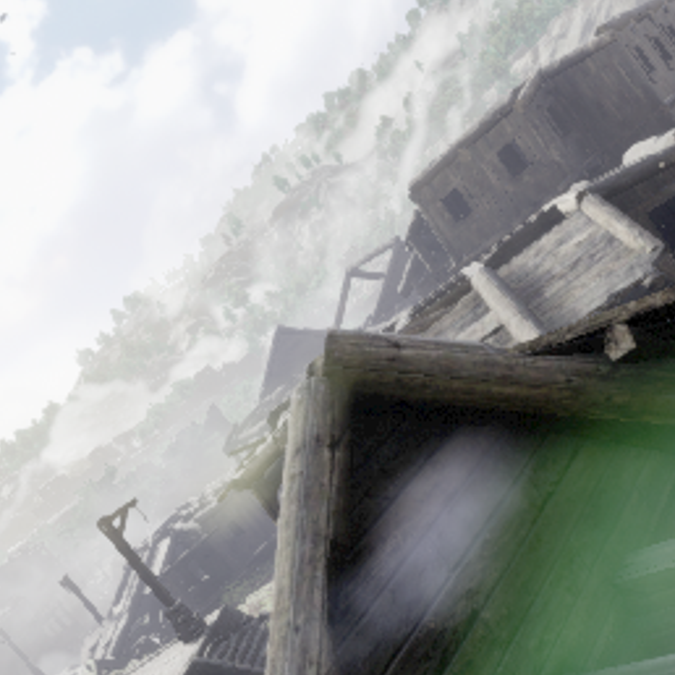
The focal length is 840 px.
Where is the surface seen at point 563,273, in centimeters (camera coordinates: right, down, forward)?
(422, -108, 1617)

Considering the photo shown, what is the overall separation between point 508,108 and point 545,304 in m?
12.2

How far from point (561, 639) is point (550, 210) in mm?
14547

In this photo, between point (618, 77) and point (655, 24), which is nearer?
point (618, 77)

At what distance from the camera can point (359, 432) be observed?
6.06 meters

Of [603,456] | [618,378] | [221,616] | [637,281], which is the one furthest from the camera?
[221,616]

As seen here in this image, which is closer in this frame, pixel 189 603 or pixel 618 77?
pixel 618 77

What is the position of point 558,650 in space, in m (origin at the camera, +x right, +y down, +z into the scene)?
(1.75, 2.47, 6.30)

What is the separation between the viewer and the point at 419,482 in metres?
6.21

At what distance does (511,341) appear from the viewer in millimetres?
15757

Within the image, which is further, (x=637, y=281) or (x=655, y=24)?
(x=655, y=24)

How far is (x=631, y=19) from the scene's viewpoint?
28.2m

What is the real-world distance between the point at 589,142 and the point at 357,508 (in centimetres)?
2409

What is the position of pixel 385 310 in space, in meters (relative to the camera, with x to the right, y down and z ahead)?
(2.42, -1.10, 42.97)

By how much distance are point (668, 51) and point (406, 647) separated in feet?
93.4

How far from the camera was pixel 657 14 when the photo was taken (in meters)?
30.8

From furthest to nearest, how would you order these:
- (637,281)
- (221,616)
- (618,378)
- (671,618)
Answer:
(221,616) > (637,281) > (671,618) > (618,378)

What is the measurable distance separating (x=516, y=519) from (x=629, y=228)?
10319mm

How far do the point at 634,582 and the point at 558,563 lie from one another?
0.78 m

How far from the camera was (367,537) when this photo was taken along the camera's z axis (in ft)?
18.4

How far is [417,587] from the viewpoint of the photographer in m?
5.67

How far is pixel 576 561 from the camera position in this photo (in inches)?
276

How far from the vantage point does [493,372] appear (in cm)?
568
